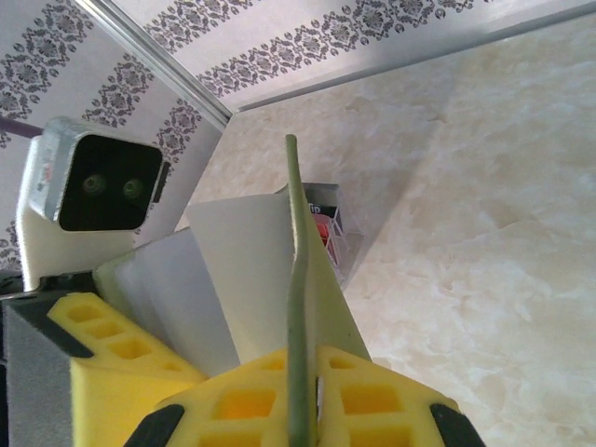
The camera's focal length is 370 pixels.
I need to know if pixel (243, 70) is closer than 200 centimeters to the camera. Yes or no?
yes
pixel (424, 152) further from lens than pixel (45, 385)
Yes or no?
yes
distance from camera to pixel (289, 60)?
The distance from the camera to pixel (289, 60) comes out to 66.1 centimeters.
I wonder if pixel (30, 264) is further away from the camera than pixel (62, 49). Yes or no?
no
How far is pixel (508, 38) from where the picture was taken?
Measured from the camera, pixel (508, 38) is 44.8 centimeters away.
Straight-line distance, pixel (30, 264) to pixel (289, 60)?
Measured point to point, pixel (30, 264) and pixel (289, 60) are 60.7 centimeters apart.
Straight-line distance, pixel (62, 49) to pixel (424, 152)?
The estimated distance from pixel (424, 152) to pixel (62, 49) is 65.5 centimeters.
